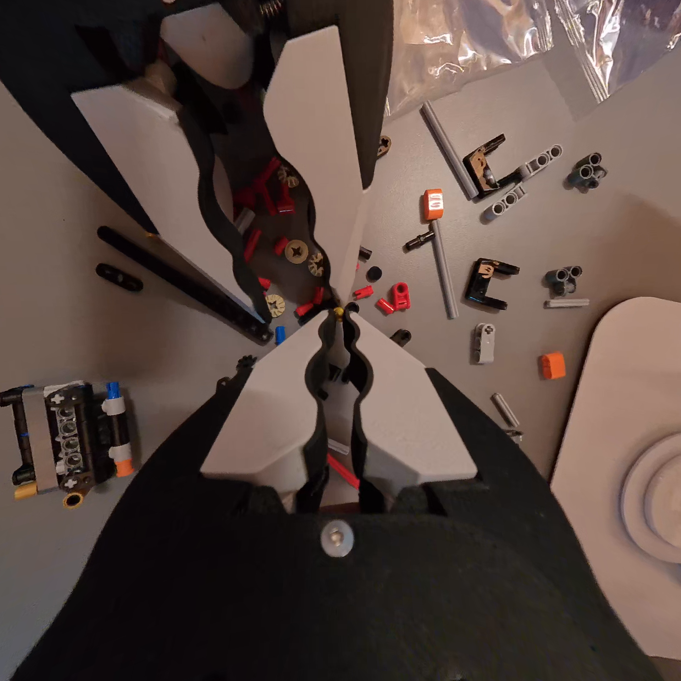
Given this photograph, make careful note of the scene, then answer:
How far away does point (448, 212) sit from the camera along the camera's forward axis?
0.162 meters

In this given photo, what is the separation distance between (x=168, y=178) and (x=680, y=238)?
265 millimetres

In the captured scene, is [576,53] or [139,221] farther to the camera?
[576,53]

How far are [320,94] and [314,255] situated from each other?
0.083m

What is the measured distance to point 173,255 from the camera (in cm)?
15.8

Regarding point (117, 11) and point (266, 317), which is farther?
point (266, 317)

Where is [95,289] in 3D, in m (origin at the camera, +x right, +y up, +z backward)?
(-0.136, 0.028, -0.159)

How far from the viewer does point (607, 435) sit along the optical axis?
17.5 cm

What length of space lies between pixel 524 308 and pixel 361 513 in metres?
0.159

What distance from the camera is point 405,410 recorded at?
7.9cm

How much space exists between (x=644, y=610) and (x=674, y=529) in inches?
2.56

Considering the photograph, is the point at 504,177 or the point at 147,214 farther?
the point at 504,177

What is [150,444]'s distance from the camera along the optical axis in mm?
169

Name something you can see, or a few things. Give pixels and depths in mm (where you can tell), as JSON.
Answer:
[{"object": "small yellow plastic pin", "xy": [338, 312]}, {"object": "black-and-grey built lego block", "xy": [69, 438], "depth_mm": 139}]

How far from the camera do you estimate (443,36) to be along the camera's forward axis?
0.149m

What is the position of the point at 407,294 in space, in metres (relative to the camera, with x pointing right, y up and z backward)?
(0.037, 0.026, -0.158)

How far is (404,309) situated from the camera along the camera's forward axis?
0.167 m

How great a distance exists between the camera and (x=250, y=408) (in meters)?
0.079
